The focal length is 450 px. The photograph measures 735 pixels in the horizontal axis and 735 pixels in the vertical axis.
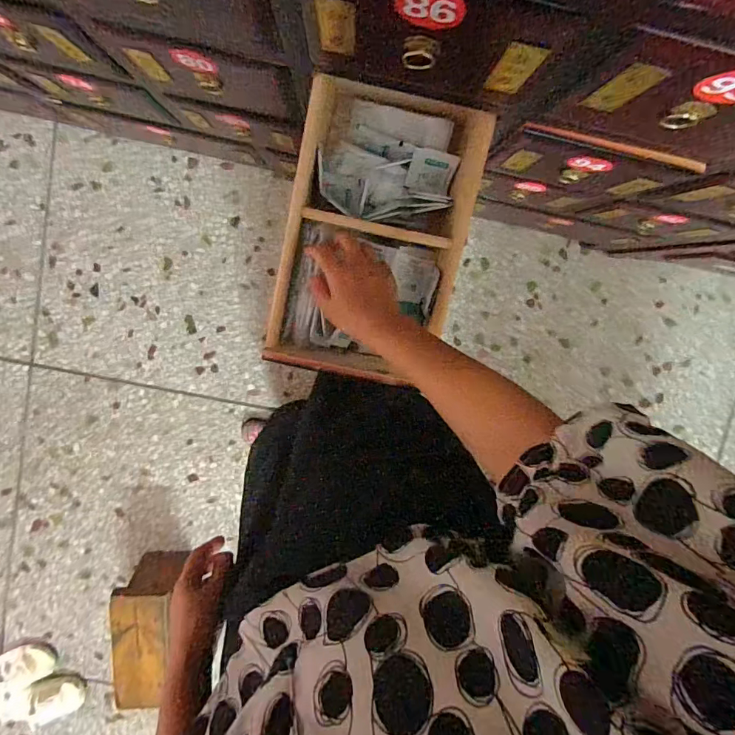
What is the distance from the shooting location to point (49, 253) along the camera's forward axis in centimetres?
110.9

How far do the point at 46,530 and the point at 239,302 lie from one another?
32.27 inches

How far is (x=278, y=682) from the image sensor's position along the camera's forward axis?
24.5cm

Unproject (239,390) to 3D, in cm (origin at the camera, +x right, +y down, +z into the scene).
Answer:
(-34.0, 5.5, 120.2)

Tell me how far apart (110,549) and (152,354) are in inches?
21.94

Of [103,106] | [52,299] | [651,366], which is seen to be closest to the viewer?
[103,106]

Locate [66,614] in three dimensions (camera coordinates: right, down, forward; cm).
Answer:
(-85.0, 68.6, 132.0)

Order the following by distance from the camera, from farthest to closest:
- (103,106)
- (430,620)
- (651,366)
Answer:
(651,366)
(103,106)
(430,620)

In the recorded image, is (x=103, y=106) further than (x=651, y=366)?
No

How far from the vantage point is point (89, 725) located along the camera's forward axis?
140.2cm

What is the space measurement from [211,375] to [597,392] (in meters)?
1.06

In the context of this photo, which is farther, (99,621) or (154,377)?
(99,621)

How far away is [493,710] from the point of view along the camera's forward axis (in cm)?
18.9

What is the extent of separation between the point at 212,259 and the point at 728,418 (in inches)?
58.98

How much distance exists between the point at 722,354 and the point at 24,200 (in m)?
1.88

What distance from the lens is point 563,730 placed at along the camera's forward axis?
0.562ft

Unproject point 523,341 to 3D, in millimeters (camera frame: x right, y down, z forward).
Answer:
(428, -79, 1240)

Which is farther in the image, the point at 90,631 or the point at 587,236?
the point at 90,631

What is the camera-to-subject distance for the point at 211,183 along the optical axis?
1090mm

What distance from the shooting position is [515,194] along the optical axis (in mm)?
731

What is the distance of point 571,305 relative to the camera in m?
1.20

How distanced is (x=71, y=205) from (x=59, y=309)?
10.33 inches

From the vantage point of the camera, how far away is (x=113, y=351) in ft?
3.88
